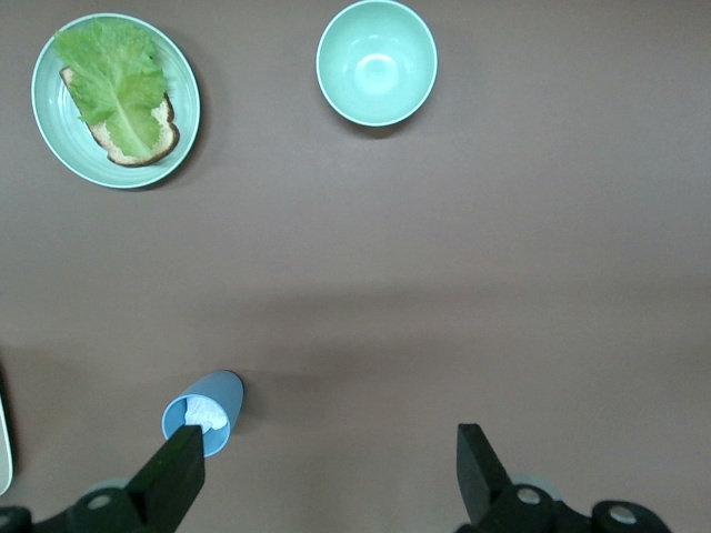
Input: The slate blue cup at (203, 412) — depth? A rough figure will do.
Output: 54cm
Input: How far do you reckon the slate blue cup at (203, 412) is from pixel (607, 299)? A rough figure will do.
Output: 55cm
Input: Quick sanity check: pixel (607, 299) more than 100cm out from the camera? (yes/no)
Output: No
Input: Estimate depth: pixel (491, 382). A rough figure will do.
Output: 60cm
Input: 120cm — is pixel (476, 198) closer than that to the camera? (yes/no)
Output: Yes
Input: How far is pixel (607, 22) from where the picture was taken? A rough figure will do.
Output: 52cm
